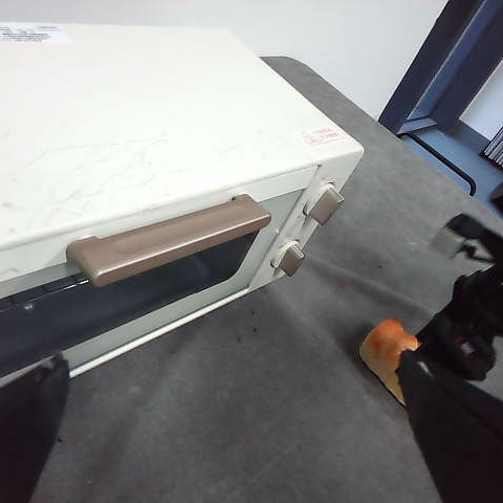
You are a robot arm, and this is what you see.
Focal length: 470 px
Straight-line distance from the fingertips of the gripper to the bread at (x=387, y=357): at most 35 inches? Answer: Yes
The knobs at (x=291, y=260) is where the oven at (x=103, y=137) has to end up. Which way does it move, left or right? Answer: right
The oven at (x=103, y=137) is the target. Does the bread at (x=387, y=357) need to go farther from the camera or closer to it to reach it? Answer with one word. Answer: closer
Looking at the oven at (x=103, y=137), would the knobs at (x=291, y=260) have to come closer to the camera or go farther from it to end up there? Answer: closer
